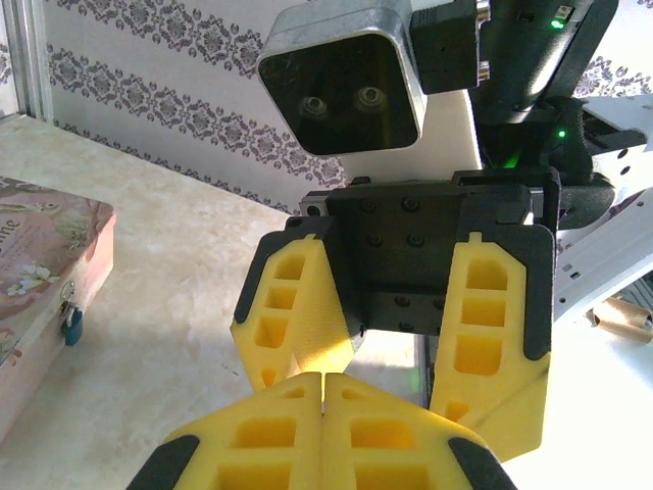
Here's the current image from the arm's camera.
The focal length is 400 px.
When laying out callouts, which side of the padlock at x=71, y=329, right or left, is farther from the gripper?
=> left
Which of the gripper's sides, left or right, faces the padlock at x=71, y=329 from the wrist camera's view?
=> left
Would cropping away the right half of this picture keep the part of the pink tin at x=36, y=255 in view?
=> yes
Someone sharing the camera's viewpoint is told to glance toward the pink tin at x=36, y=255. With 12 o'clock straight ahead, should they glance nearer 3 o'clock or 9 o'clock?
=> 9 o'clock
